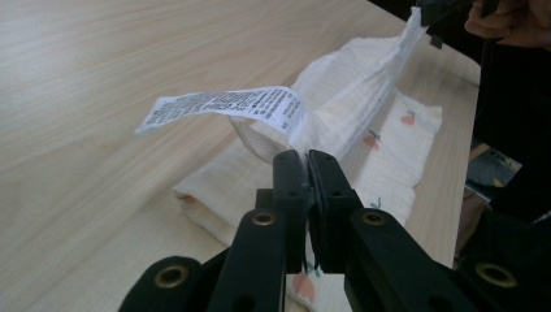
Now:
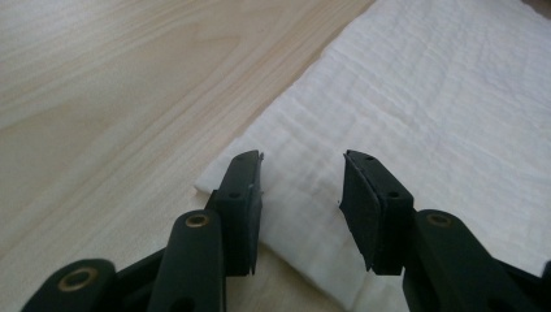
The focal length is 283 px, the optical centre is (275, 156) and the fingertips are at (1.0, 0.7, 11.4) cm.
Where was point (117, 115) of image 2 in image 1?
[123, 143]
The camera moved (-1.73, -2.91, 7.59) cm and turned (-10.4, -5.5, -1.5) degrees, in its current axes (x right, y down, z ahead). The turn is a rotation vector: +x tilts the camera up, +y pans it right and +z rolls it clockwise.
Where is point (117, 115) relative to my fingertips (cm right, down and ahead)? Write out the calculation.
Match in image 1: (123, 143)
Lens distortion: small
Corrected for the turn = (123, 143) rotated by (10.4, 5.5, 1.5) degrees = (154, 89)
Parallax in x = 154 - 117 = 37 px
Pixels from centre = 154 - 275 = -121 px
Depth = (focal length · move right - pixels from centre · move ahead) / parallax = (283 · (-1.73) - (-121) · 7.59) / 37 = (-489.59 - (-918.39)) / 37 = 428.8 / 37 = 11.6 cm
Right of the camera = (x - centre x) · depth / focal length = (117 - 275) · 11.6 / 283 = -6.5 cm
Down from the camera = (y - centre y) · depth / focal length = (115 - 156) · 11.6 / 283 = -1.7 cm
From the fingertips = (right, down, depth) - fingertips = (-6.5, -1.7, 11.6) - (1.0, 0.7, 11.4) = (-7.5, -2.4, 0.2) cm
Is that point where the fingertips would close? no
